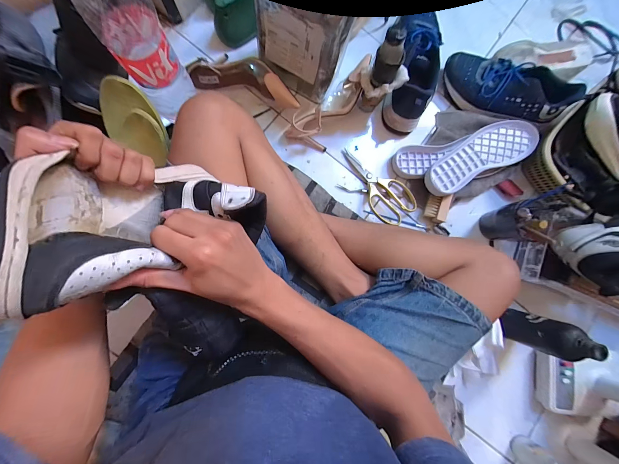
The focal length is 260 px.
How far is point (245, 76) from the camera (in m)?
0.513
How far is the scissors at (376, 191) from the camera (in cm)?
58.6
